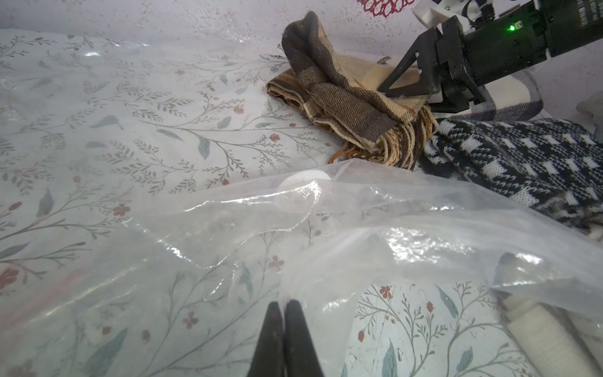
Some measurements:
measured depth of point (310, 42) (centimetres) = 30.1
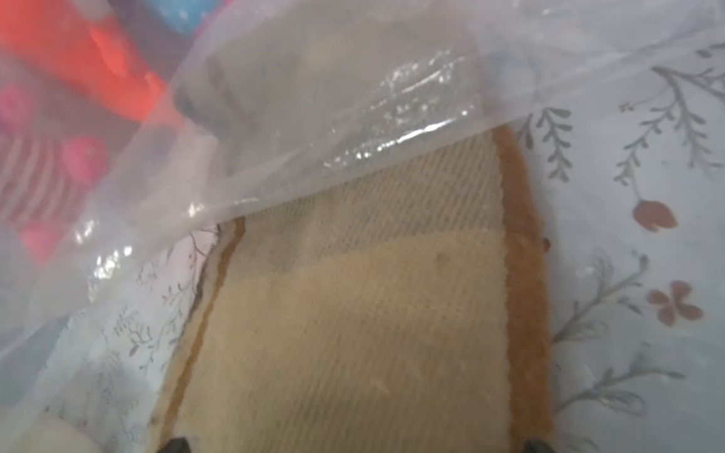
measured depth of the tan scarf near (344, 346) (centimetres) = 13.2
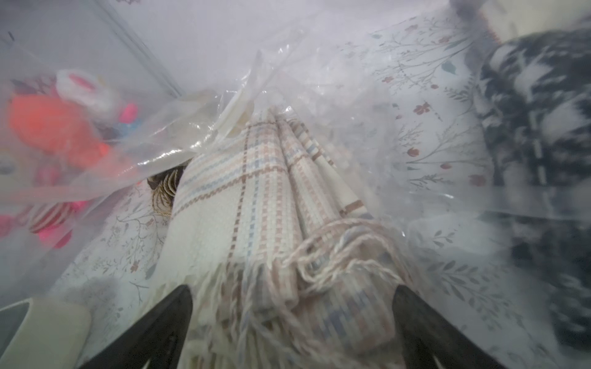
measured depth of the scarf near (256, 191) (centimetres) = 17.6
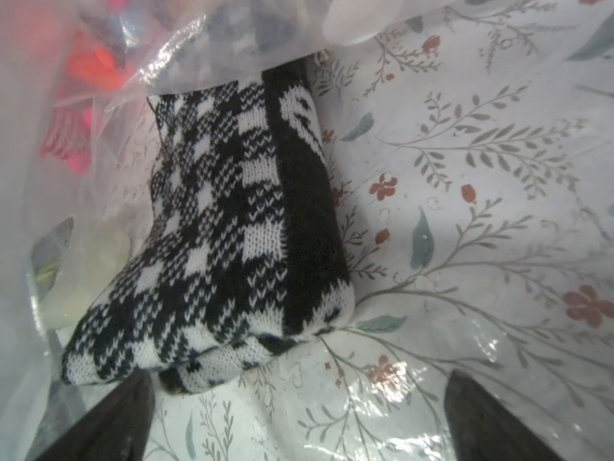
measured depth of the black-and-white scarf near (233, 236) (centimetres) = 16.6
